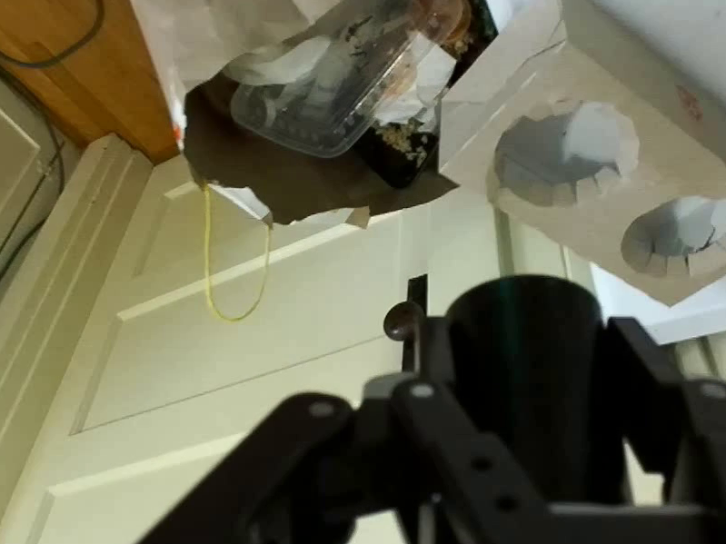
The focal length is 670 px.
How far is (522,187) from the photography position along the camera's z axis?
411mm

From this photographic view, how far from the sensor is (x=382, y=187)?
0.713 m

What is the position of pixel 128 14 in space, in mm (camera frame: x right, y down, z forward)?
(-502, -554, 1490)

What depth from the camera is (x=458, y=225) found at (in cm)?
77.8

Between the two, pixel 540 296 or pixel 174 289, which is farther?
pixel 174 289

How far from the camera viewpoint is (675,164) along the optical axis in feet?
1.238

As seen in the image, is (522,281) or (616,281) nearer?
(522,281)

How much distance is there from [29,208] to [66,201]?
4.02 inches

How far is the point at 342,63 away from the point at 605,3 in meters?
0.334

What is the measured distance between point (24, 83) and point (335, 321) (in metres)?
1.143

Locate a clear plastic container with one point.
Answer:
[353,71]

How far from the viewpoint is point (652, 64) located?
1.269 feet

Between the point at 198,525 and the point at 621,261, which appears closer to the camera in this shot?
the point at 198,525

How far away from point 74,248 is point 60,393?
1.080ft

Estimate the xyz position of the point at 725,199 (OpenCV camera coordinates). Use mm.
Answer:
(219, -44, 391)

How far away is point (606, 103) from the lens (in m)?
0.353

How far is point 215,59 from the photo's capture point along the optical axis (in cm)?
52.0

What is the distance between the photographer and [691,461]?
0.337ft

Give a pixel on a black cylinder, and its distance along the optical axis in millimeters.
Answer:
(530, 407), 138 millimeters
